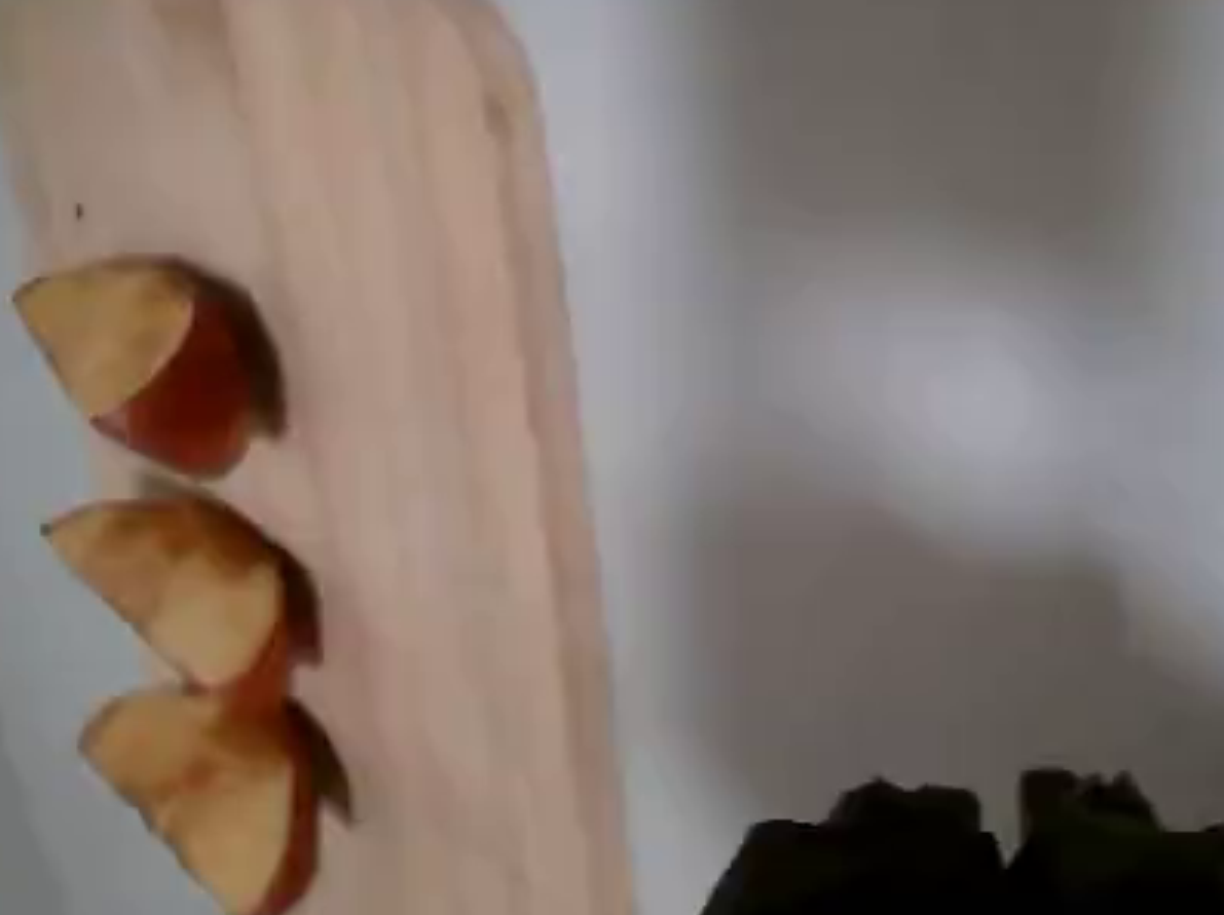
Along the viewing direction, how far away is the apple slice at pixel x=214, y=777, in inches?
6.2 inches
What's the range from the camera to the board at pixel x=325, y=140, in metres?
0.125 metres
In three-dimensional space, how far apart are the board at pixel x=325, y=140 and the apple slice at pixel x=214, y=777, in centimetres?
9.7 centimetres
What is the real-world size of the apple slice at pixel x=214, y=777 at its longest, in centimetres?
3.8 centimetres
